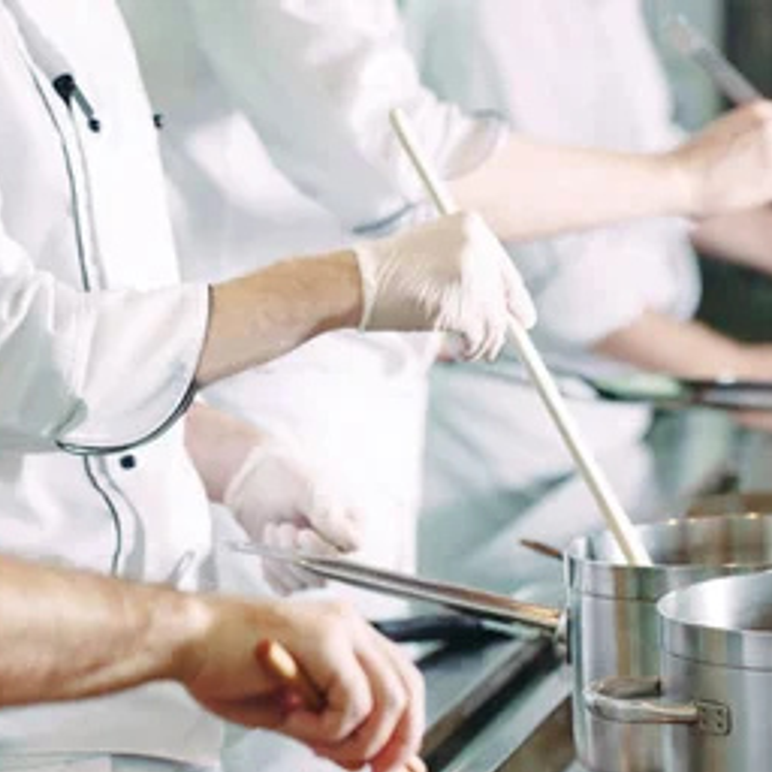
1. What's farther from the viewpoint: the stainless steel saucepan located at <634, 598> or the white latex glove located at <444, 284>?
the white latex glove
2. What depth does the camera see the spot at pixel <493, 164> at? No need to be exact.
3.2 meters
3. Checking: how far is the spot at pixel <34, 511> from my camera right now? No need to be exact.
2.4 meters
